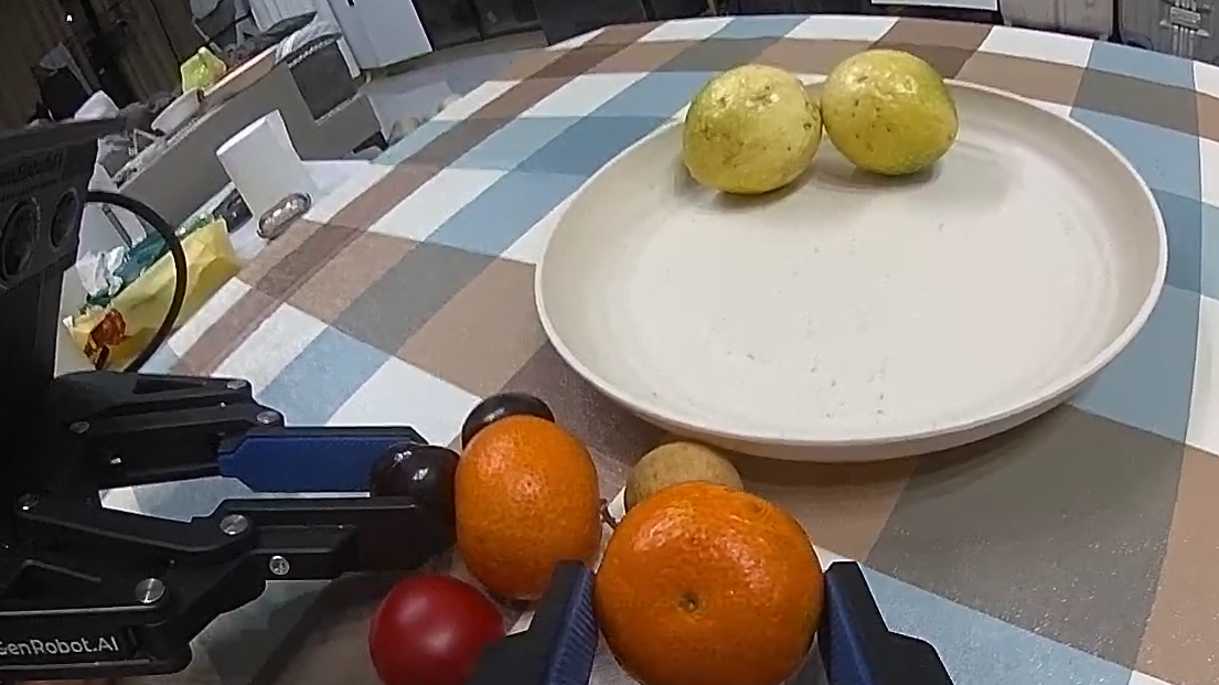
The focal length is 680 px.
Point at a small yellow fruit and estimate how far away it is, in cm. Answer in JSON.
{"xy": [676, 463], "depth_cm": 14.5}
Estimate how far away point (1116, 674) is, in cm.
11.2
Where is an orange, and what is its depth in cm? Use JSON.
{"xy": [707, 588], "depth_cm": 10.6}
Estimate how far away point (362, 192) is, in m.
0.393
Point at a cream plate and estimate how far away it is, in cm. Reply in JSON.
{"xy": [848, 314], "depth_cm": 19.5}
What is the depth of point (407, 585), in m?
0.136
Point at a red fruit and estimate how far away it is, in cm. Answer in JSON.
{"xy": [431, 628], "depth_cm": 12.8}
